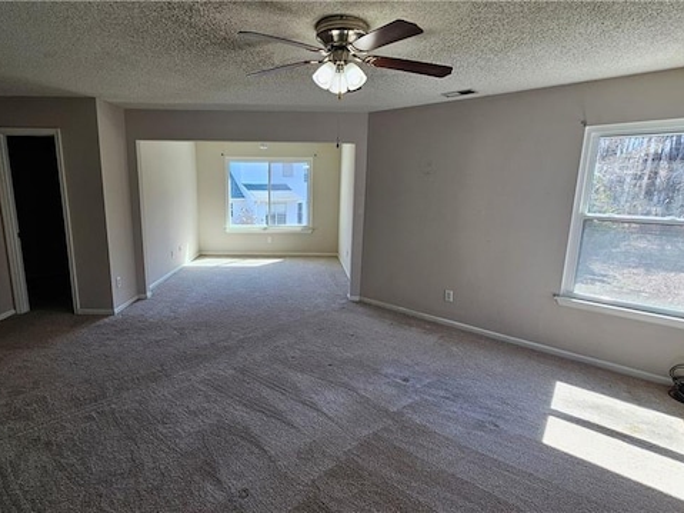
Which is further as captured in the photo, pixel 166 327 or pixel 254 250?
pixel 254 250

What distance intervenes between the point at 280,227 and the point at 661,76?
5.99 metres

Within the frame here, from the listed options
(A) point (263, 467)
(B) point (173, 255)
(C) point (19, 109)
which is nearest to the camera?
(A) point (263, 467)

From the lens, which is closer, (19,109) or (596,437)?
(596,437)

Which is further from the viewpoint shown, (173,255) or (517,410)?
(173,255)

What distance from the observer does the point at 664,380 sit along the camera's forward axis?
128 inches

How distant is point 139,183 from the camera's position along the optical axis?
442cm

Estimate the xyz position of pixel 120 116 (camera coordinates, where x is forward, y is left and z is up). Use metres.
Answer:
(4.15, 2.57, 1.62)

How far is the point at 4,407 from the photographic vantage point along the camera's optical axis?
2316 millimetres

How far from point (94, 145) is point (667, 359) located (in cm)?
544

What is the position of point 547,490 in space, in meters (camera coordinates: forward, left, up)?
(2.05, -1.02, -1.18)

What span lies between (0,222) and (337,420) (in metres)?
4.08

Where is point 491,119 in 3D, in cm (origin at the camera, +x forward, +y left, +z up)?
(380, -139, 130)

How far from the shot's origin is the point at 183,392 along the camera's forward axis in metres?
2.67

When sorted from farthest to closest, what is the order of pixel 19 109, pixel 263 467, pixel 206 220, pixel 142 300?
1. pixel 206 220
2. pixel 142 300
3. pixel 19 109
4. pixel 263 467

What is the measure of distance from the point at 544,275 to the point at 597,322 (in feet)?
1.77

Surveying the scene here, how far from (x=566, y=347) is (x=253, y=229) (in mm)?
5710

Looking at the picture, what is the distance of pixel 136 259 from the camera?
4598 millimetres

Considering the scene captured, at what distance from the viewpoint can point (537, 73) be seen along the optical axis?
3.03m

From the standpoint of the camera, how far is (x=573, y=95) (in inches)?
132

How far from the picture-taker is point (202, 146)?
7.13 metres

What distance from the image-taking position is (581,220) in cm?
348

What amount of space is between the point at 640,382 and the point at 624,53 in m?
2.42
